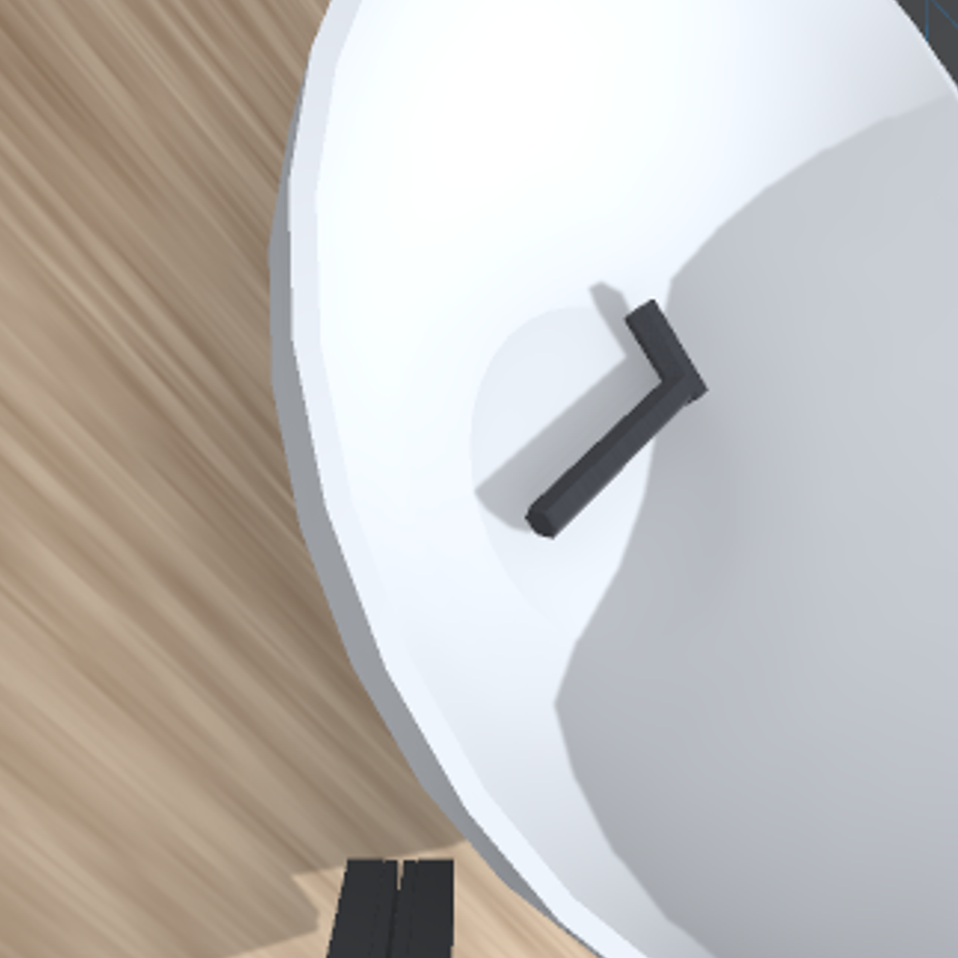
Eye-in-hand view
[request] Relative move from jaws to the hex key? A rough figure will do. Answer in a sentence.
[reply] The gripper-frame move from the fingertips to the hex key is 5 centimetres to the right, 7 centimetres up and 7 centimetres forward.
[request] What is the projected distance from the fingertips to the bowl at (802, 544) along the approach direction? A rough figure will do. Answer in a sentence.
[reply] The forward offset of the bowl from the gripper's fingertips along the gripper's pointing direction is 9 centimetres.
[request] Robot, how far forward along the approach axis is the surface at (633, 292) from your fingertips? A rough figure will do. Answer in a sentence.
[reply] Along the tool axis, the surface at (633, 292) sits beyond the tool tip by 9 centimetres.
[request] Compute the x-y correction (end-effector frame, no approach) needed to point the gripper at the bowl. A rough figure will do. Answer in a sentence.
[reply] Pointing the fingers straight at the bowl calls for a shift of 10 centimetres to the right and 3 centimetres up.
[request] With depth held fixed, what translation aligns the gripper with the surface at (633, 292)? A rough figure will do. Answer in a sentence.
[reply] In the wrist camera view, aligning the jaws with the surface at (633, 292) takes a move of 5 centimetres to the right and 9 centimetres up.
